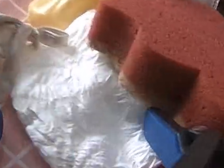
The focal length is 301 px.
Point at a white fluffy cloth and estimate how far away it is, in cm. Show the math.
Location: (79, 91)
Opposite edges: (33, 144), (129, 93)
Size in the image = sqrt((129 - 33)^2 + (144 - 93)^2) = 109 px
Actual size: about 5.3 cm
Distance = focal length * actual size / size in the image = 301 * 5.3 / 109 = 14.6 cm
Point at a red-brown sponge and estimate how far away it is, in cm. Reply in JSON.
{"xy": [192, 60], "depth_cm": 12.9}
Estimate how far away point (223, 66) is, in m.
0.13
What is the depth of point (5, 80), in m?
0.17
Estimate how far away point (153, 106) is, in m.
0.14
